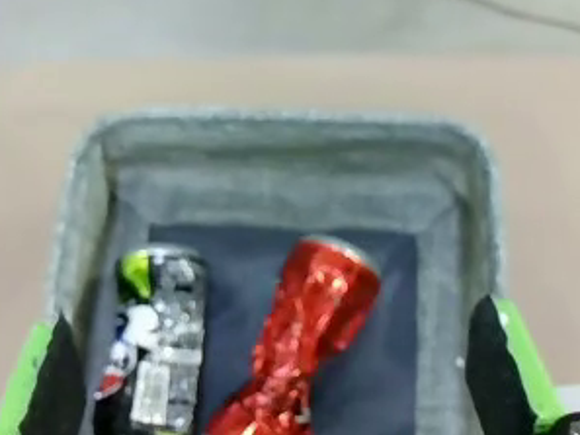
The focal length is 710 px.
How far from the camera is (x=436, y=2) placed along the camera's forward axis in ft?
4.97

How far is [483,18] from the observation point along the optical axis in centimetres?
149.8

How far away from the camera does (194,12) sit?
1.52 meters

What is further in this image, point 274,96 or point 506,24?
point 506,24

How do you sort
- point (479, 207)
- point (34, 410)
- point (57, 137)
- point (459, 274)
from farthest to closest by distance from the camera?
point (57, 137), point (459, 274), point (479, 207), point (34, 410)

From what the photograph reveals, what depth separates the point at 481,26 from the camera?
1.49 meters

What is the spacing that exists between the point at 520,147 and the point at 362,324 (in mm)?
167

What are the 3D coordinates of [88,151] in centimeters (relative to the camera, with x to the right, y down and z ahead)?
(-10.8, -3.5, 37.4)

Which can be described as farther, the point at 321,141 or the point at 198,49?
the point at 198,49

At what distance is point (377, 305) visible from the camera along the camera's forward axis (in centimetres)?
41.7

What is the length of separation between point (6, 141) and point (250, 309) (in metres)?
0.20

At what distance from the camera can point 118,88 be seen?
468mm

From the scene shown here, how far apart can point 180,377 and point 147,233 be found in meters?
0.10

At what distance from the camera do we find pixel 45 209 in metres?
0.44

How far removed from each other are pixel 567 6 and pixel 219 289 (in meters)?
1.37

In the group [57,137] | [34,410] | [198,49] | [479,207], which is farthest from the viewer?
[198,49]

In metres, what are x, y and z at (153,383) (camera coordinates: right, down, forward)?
(-0.071, 0.088, 0.366)

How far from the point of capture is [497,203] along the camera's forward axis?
344 millimetres

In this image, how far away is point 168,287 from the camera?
1.255ft

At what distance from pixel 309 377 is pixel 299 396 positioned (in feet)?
0.04

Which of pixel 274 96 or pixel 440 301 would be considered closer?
pixel 440 301

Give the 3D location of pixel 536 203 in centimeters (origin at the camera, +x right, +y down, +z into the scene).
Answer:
(15.8, -0.6, 44.3)

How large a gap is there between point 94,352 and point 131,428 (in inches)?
2.33
